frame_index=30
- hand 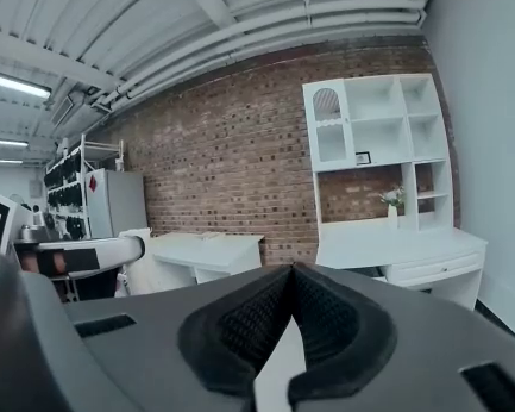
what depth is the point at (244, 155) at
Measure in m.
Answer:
1.64
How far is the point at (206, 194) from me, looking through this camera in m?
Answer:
1.86
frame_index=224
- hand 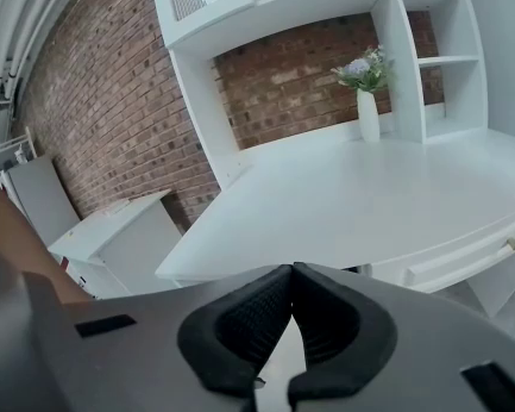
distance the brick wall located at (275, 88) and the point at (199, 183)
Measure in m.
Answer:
0.65
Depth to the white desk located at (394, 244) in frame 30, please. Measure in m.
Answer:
0.89
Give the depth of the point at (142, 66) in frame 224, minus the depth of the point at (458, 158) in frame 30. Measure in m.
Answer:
-0.17
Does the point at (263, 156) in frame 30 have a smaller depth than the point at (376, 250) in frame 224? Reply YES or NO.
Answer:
NO.
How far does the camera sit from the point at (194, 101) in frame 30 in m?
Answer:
1.78
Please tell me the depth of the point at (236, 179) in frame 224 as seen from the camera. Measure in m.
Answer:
0.70
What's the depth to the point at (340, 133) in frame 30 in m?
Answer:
1.04
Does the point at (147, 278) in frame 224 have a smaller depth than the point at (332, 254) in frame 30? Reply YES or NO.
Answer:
YES.
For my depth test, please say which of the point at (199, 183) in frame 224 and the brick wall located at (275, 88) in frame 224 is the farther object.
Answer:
point at (199, 183) in frame 224
